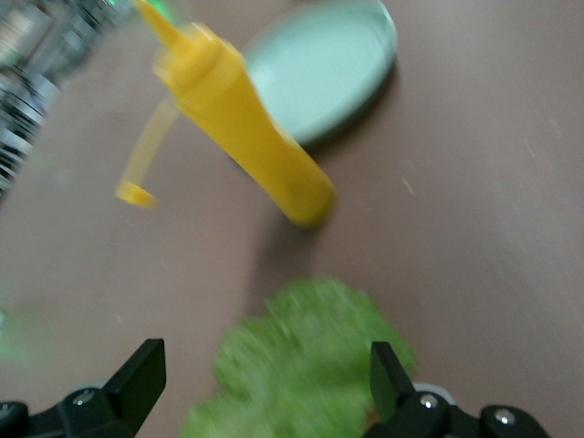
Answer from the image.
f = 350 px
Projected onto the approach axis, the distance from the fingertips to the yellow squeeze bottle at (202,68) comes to 2.6 cm.
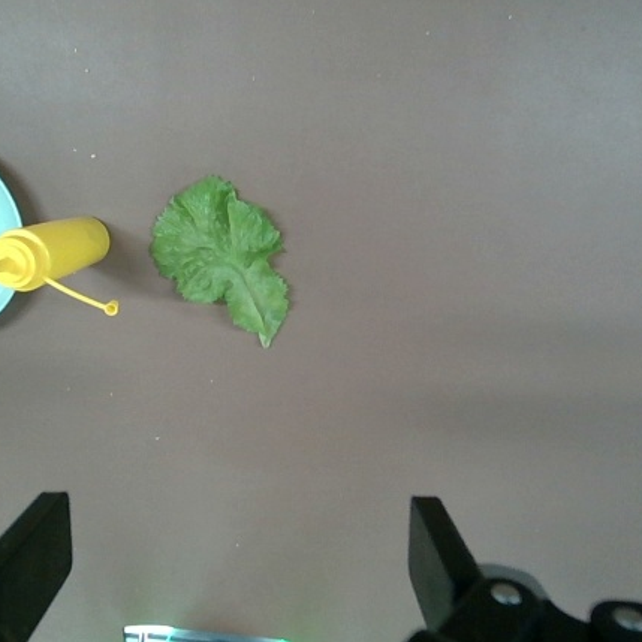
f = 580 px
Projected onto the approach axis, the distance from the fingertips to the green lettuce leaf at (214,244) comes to 40.0 cm.
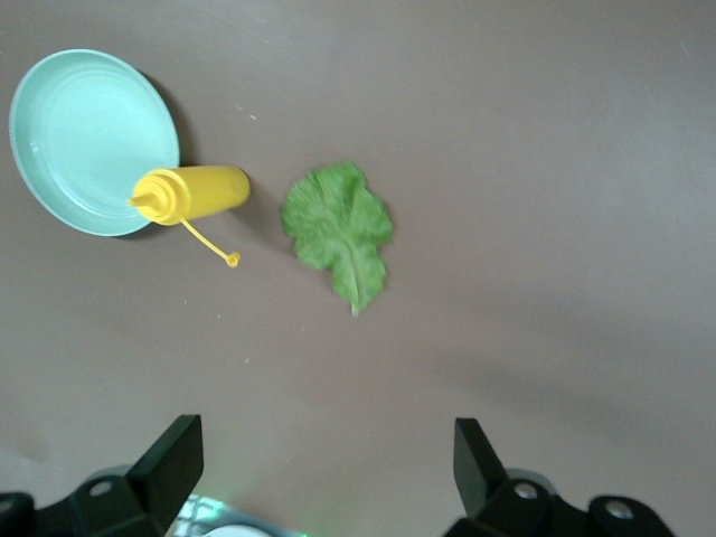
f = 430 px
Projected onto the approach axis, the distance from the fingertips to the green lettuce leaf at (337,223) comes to 32.2 cm.
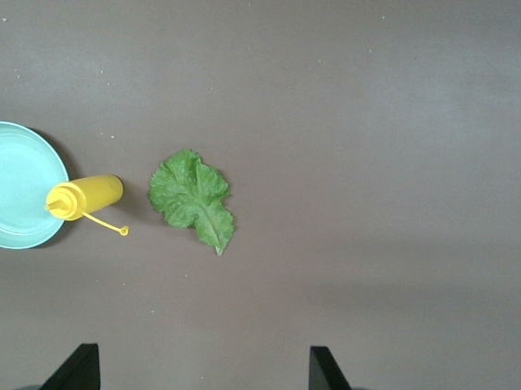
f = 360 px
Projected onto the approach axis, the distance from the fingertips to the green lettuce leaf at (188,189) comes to 40.0 cm.
